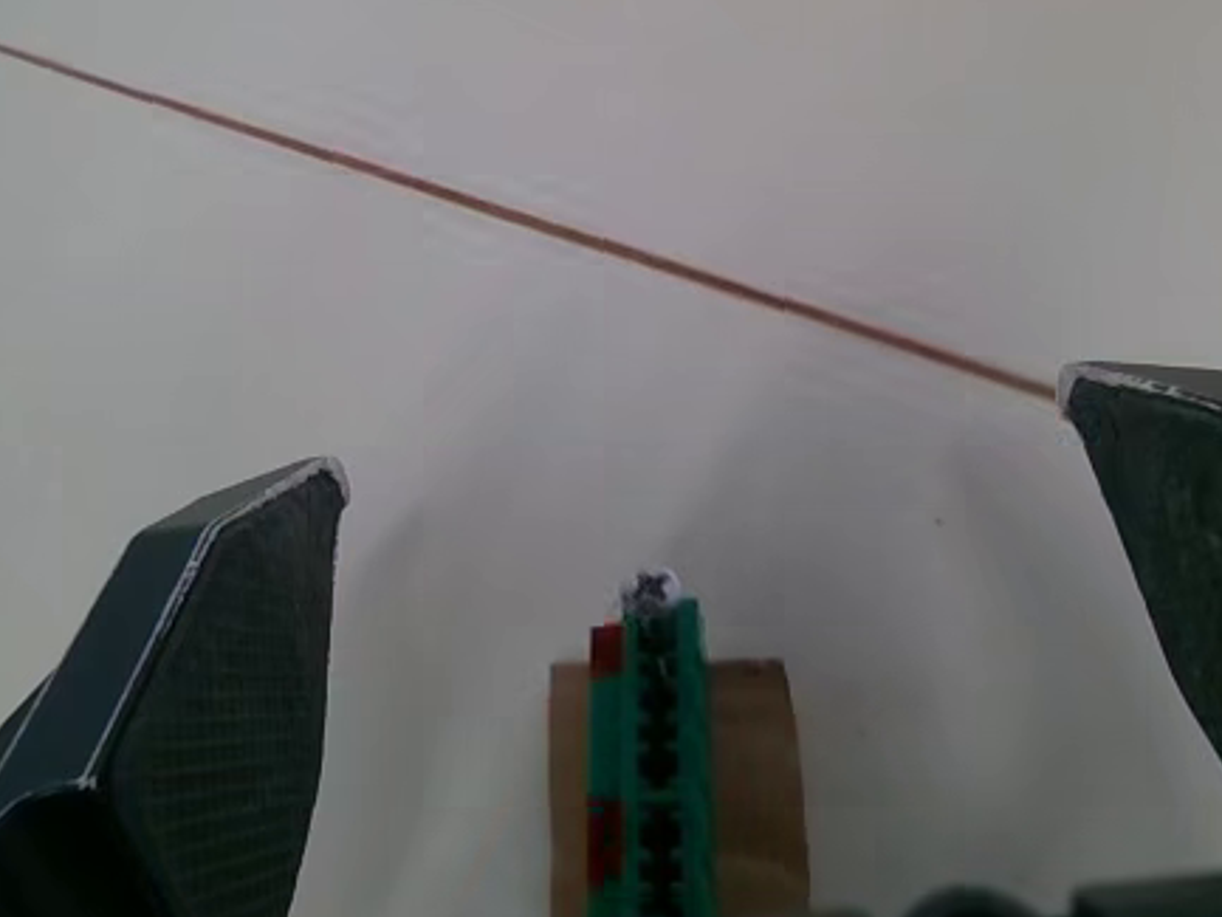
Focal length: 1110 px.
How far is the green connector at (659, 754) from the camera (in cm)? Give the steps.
Physical size ≈ 1.1 cm
Edge pixels: (587, 753), (709, 755)
Size in the image = √((709 - 587)² + (755 - 753)²) = 122 px
Depth = focal length × physical size / size in the image = 1110 × 1.1 / 122 = 10.0 cm
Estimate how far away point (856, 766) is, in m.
0.114
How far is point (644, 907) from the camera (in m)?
0.091
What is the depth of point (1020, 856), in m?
0.106
